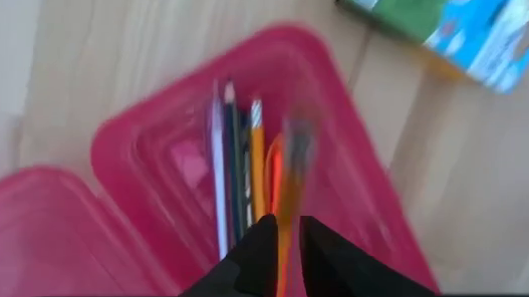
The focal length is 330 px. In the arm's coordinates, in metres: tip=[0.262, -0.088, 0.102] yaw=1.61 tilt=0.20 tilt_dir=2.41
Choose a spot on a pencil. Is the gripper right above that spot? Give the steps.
Pencil: at (216, 106)
Where the gripper would land: (255, 174)
Gap right in the picture ≈ -0.022 m
Gap up in the picture ≈ 0.042 m
Picture right, in the arm's axes = (cos(yaw), sin(yaw)) = (cos(1.61), sin(1.61)) = (-0.039, 0.999)
Picture up, in the arm's axes = (-sin(yaw), cos(yaw)) = (-0.999, -0.039)
Move = gap right * picture right + gap up * picture up = -0.022 * (-0.039, 0.999) + 0.042 * (-0.999, -0.039) = (-0.041, -0.024) m
Goal = tip + move = (0.262, -0.088) + (-0.041, -0.024) = (0.221, -0.112) m
Distance to move = sqrt((-0.041)^2 + (-0.024)^2) = 0.048 m
Lined up (within 0.02 m)? 0.048 >= 0.02, so no
